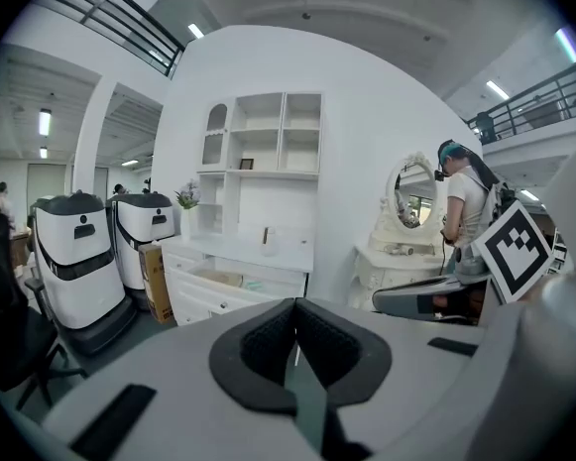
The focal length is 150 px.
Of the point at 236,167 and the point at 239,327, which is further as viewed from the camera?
the point at 236,167

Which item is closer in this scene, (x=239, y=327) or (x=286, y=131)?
(x=239, y=327)

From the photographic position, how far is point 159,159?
4.565ft

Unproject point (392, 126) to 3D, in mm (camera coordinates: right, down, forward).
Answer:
(920, -924, 997)

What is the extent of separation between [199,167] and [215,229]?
0.57 meters

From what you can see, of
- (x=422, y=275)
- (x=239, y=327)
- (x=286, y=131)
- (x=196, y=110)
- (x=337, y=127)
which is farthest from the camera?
(x=196, y=110)

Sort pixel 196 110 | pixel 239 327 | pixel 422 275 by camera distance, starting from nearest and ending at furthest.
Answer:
pixel 239 327 < pixel 422 275 < pixel 196 110

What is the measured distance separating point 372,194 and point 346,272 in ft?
2.33

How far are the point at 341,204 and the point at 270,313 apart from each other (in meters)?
1.23

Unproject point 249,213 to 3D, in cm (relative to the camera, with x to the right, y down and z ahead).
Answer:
(-34.8, -15.2, 131.7)

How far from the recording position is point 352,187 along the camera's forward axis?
1.16m

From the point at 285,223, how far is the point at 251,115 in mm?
1058

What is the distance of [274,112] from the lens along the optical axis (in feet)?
3.67

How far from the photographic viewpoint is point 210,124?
1006mm

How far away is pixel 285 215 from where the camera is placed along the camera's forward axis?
1.27 meters

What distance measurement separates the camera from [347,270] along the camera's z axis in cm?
126.0

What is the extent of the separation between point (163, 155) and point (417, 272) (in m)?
2.67

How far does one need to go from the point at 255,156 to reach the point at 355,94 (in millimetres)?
1084

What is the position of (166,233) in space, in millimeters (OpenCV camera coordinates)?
(-1175, 32, 1216)

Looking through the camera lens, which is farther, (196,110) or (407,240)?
(196,110)

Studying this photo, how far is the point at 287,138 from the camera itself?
1056 millimetres

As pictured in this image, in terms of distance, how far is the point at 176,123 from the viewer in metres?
1.29

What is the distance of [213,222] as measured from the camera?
1.37m
